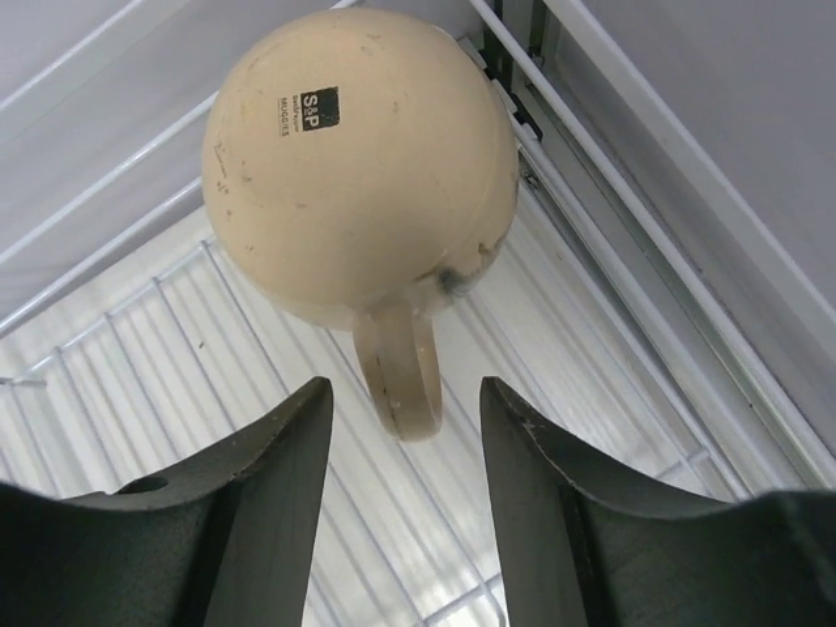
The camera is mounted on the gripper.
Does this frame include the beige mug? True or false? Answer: true
